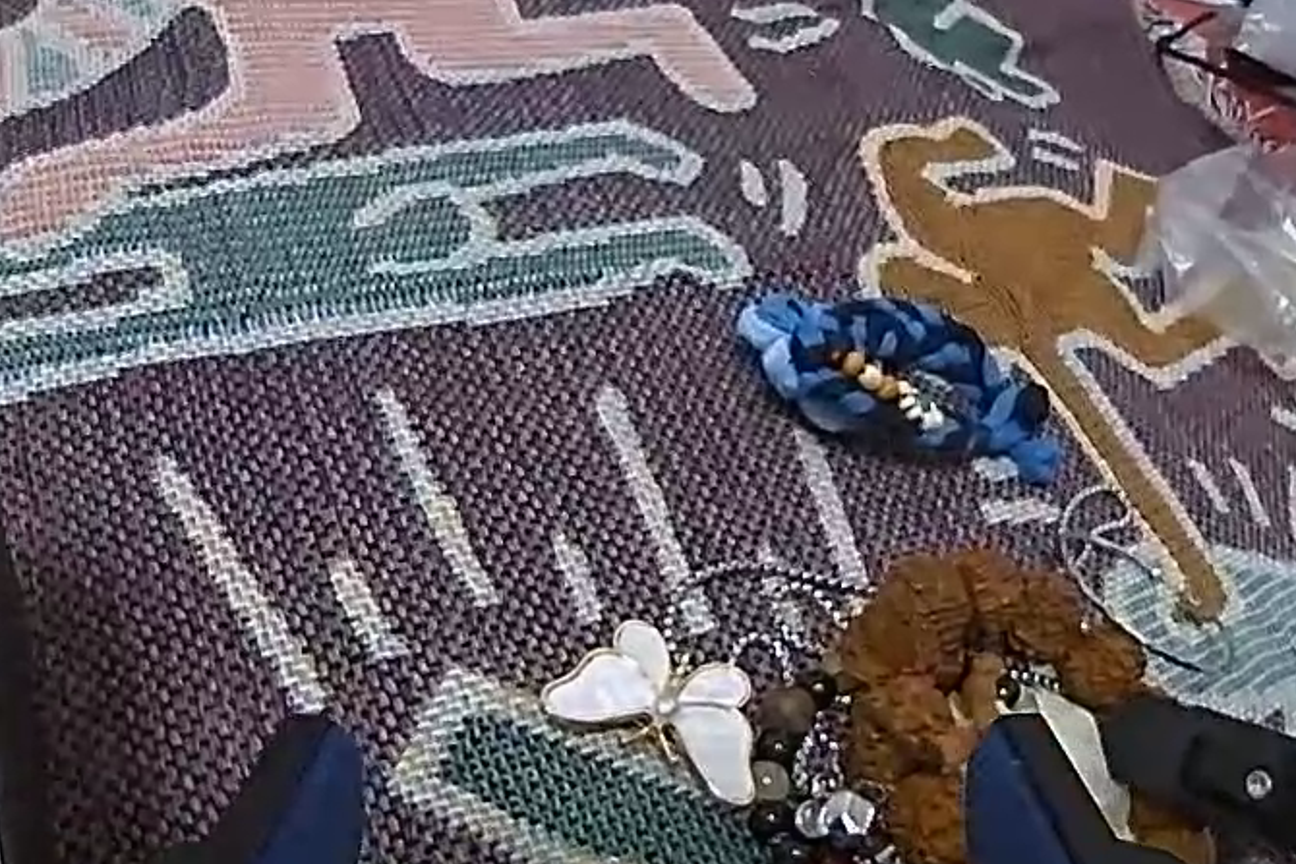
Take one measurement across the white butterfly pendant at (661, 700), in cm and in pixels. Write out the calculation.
Actual size ≈ 3.4 cm
Endpoints: (581, 661), (752, 744)
Size in pixels = √((752 − 581)² + (744 − 661)²) = 190 px
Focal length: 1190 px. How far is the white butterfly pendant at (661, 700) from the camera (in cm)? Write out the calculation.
Depth = focal length × actual size / size in pixels = 1190 × 3.4 / 190 = 21.3 cm
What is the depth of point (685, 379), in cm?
27.5
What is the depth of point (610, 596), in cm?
23.0
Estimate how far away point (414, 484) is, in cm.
23.2
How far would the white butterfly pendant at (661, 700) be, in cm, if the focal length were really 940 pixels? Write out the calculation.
Depth = focal length × actual size / size in pixels = 940 × 3.4 / 190 = 16.8 cm
